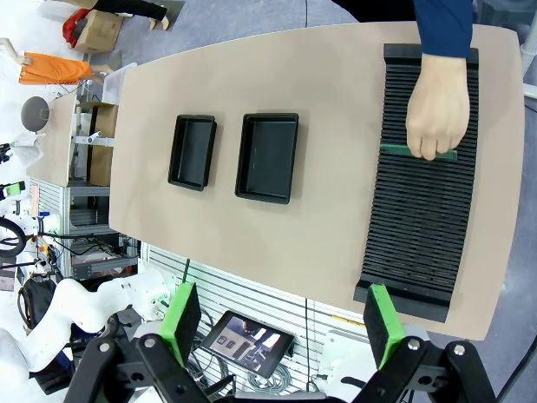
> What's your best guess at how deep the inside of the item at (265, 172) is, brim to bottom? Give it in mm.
30
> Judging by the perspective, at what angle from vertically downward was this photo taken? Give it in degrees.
32
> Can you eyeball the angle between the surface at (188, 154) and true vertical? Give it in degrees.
88
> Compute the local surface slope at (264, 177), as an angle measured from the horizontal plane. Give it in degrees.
0
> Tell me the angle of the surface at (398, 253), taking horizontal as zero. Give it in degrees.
1
